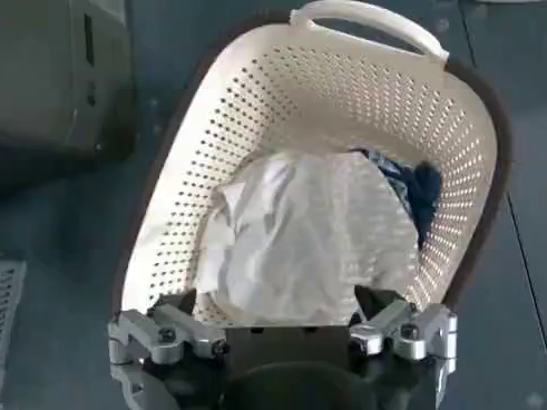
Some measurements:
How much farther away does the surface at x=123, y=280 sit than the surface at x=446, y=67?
The surface at x=123, y=280 sits 8.0 centimetres further back.
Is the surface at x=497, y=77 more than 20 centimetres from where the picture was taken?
Yes
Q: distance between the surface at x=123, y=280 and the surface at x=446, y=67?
approx 36.9 centimetres
